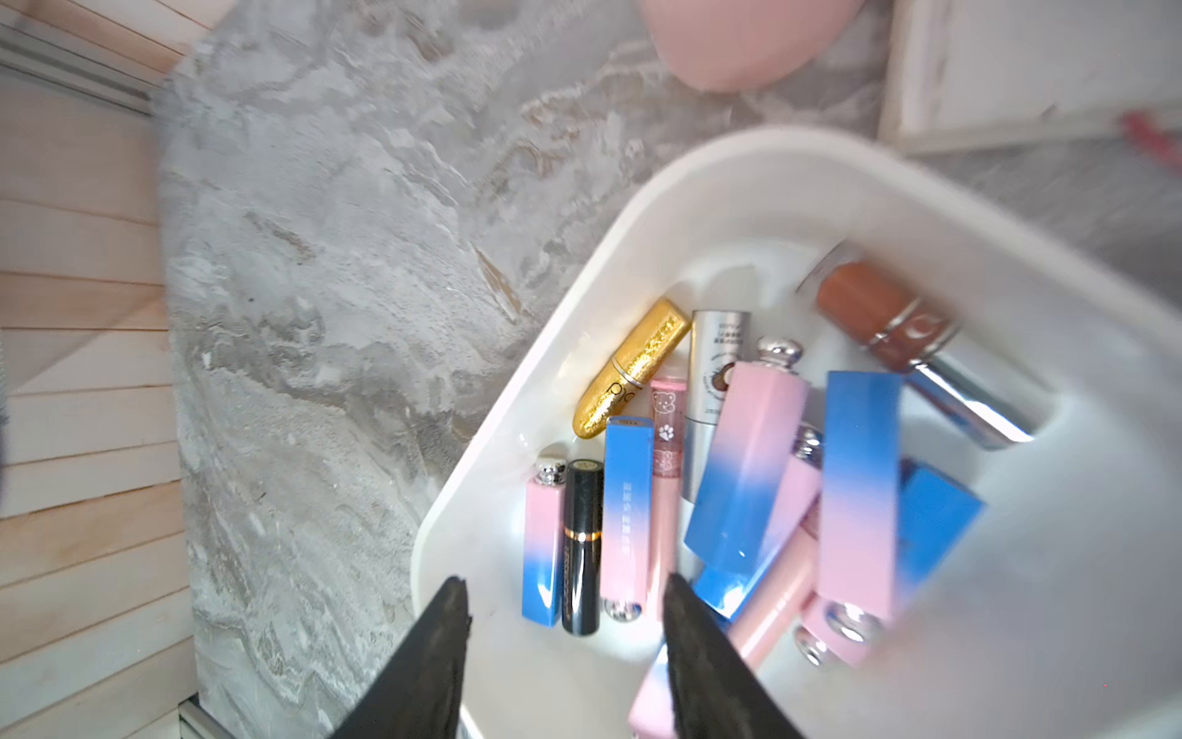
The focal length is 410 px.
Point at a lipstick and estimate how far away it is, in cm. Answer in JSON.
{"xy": [662, 327], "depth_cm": 17.7}
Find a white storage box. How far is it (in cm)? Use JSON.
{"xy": [1036, 645], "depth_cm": 14.0}
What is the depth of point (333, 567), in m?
0.351
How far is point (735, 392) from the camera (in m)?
0.154
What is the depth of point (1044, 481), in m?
0.137
